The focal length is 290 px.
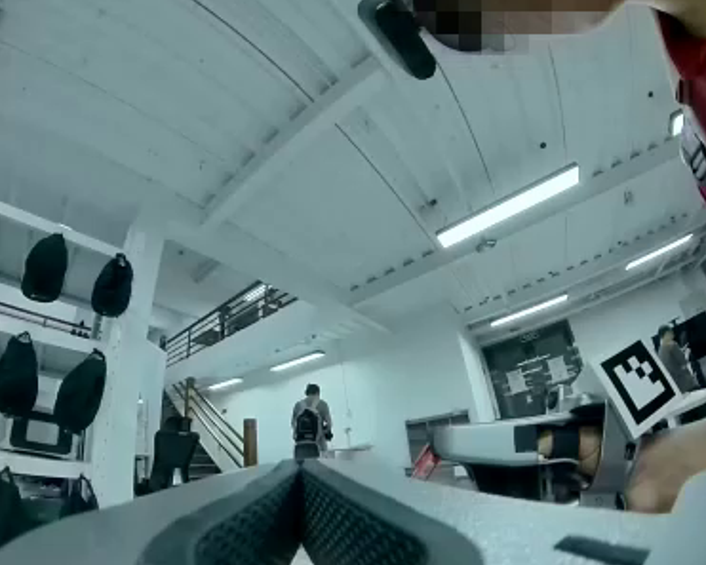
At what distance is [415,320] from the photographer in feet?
14.440

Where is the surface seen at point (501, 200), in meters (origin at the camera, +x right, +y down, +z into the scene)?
(1.129, -0.628, 2.140)

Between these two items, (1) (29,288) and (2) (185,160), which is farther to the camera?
(2) (185,160)

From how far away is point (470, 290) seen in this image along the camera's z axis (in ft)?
13.703

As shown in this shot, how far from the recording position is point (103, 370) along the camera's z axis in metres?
0.700

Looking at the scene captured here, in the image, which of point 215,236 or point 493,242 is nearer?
point 215,236

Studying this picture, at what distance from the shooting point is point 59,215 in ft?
5.141

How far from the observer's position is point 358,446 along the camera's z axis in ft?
12.184

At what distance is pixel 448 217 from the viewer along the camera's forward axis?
280.1cm

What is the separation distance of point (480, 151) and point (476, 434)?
2.465 m

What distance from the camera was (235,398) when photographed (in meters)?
5.089

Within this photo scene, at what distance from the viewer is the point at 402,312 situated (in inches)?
175.20

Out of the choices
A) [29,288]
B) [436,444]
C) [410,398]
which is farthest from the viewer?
[410,398]

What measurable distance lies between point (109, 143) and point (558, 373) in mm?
7022

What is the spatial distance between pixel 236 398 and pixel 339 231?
166.17 inches

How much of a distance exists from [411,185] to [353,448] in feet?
11.189

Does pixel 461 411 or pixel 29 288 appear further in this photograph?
pixel 461 411

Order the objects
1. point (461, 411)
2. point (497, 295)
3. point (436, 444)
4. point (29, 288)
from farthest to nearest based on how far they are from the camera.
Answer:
1. point (497, 295)
2. point (461, 411)
3. point (29, 288)
4. point (436, 444)

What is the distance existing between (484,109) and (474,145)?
30.1cm

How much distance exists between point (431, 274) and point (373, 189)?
1.408 metres

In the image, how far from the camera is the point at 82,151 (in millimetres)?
1385

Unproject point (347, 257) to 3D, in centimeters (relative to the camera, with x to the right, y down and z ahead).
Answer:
(-5.7, -26.6, 309.8)

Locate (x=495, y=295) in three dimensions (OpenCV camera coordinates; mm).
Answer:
(2263, 172, 4497)
